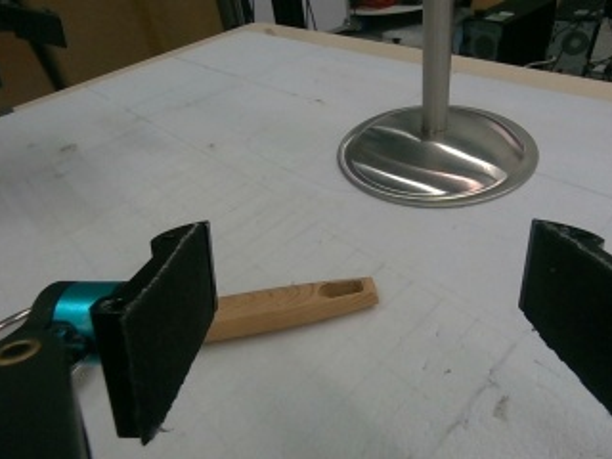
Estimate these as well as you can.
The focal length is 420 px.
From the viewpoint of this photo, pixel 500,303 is 0.206 m away.
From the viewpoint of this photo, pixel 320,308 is 0.210 m away.
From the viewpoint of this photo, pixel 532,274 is 0.098 m away.
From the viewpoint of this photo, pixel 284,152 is 0.350 m away.
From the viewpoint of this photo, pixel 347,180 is 0.307 m away.
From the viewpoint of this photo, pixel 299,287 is 0.218 m away.
